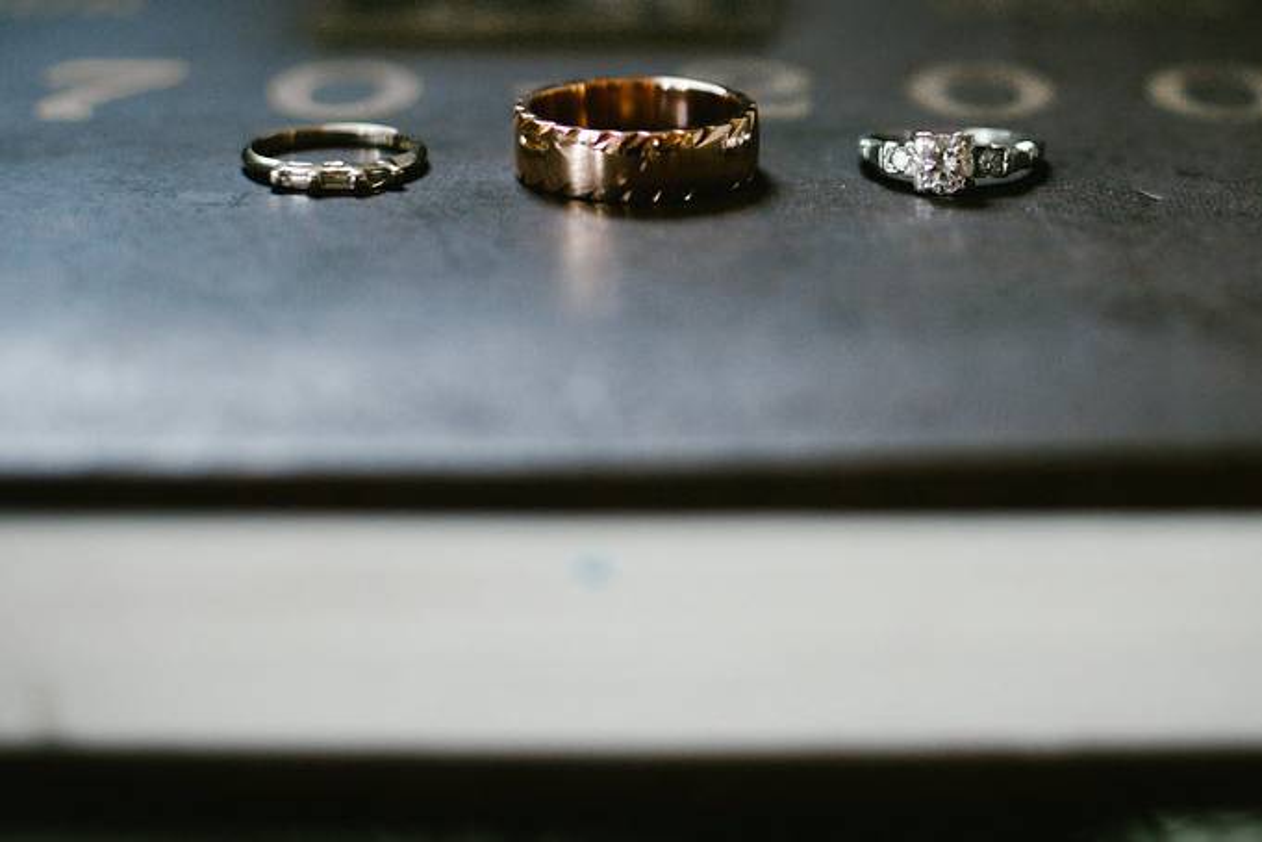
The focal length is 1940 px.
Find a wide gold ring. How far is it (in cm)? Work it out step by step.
Position in the image: (636, 140)
Edge pixels: (517, 140), (757, 140)
Span in pixels = 757 - 517 = 240 px
Actual span ≈ 2.3 cm
Depth = focal length * actual span / span in pixels = 1940 * 2.3 / 240 = 18.6 cm
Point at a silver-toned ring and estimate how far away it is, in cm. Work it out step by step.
Position in the image: (951, 158)
Edge pixels: (860, 158), (1042, 158)
Span in pixels = 1042 - 860 = 182 px
Actual span ≈ 1.8 cm
Depth = focal length * actual span / span in pixels = 1940 * 1.8 / 182 = 19.2 cm
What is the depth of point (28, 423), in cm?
15.3
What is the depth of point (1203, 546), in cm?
15.4
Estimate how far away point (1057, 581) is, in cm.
15.5
